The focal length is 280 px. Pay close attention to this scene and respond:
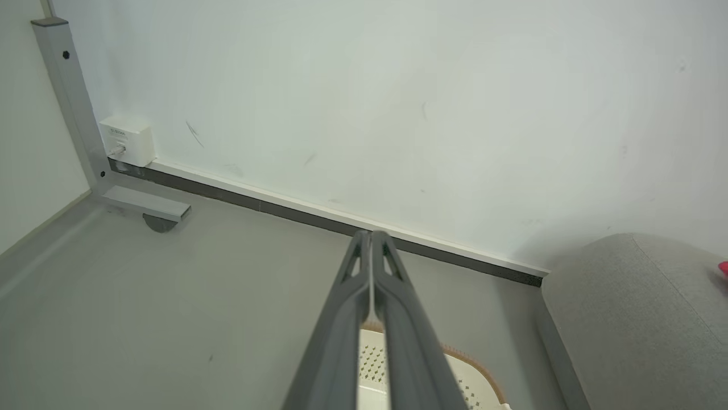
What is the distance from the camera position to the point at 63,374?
0.39 meters

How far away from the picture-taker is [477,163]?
0.62 meters

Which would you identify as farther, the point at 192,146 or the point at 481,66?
the point at 192,146

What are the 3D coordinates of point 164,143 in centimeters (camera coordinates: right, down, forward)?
(-47.2, -17.4, 64.8)

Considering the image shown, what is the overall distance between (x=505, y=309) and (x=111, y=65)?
1082 mm

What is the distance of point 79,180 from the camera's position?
0.51 meters

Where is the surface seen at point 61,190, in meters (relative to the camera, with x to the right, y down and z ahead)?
(-0.547, -0.049, 0.477)

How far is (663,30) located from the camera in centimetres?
42.9

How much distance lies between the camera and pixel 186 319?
0.50 m

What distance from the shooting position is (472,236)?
752 mm

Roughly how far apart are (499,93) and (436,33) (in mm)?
165

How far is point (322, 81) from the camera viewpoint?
0.54 m

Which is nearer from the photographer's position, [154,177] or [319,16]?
[319,16]

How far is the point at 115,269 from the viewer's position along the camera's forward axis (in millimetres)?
529

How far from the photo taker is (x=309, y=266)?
2.200 ft

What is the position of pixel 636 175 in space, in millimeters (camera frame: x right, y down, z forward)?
(612, -93, 597)

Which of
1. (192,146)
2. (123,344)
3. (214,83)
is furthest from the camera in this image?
(192,146)

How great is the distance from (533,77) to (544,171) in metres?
0.21

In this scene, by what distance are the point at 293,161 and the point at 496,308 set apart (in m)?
0.65

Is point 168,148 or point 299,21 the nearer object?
point 299,21

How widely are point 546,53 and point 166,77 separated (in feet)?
2.39

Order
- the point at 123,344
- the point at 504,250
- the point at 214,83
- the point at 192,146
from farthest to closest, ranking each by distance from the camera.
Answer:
1. the point at 504,250
2. the point at 192,146
3. the point at 214,83
4. the point at 123,344

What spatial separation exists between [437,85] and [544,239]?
1.671 ft
